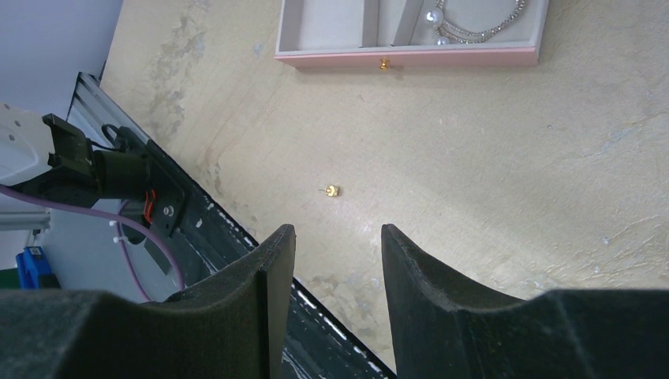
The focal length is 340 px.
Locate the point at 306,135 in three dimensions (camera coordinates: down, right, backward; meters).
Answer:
(-0.059, -0.034, -0.338)

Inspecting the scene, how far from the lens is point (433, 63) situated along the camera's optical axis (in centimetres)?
26.3

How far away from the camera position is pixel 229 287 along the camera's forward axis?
0.078 meters

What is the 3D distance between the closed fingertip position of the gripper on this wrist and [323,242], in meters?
0.179

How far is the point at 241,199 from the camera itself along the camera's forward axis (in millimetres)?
386

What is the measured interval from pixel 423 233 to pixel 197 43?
373mm

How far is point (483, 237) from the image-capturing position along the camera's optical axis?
0.250 metres

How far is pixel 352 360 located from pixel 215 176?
0.842ft

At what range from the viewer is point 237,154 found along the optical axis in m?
0.392

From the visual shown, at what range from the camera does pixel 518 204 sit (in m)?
0.238

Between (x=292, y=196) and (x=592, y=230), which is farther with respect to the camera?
(x=292, y=196)

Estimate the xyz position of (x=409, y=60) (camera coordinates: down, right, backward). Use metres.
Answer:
(-0.105, 0.053, -0.267)

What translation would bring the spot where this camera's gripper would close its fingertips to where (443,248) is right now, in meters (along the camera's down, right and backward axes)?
(0.026, 0.081, -0.115)

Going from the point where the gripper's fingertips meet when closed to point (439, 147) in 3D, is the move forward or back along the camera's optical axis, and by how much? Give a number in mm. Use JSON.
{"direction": "forward", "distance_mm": 118}

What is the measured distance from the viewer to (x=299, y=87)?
344 mm

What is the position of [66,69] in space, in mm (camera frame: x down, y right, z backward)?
(-219, -477, -588)

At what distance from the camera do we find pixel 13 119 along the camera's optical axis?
0.321 meters

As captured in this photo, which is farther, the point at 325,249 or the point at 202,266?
the point at 202,266

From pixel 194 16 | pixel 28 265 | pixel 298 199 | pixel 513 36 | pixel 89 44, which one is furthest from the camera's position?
pixel 28 265

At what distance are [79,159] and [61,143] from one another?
0.023 m

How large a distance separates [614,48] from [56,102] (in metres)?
0.790

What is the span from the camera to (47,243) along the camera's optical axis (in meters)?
0.662

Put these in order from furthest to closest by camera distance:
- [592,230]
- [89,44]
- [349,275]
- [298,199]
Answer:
1. [89,44]
2. [298,199]
3. [349,275]
4. [592,230]

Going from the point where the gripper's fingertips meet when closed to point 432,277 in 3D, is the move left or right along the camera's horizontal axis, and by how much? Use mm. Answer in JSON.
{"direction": "right", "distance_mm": 25}

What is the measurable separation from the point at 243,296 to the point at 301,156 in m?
0.275

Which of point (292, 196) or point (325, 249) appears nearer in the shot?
point (325, 249)

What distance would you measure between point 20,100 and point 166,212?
0.380m
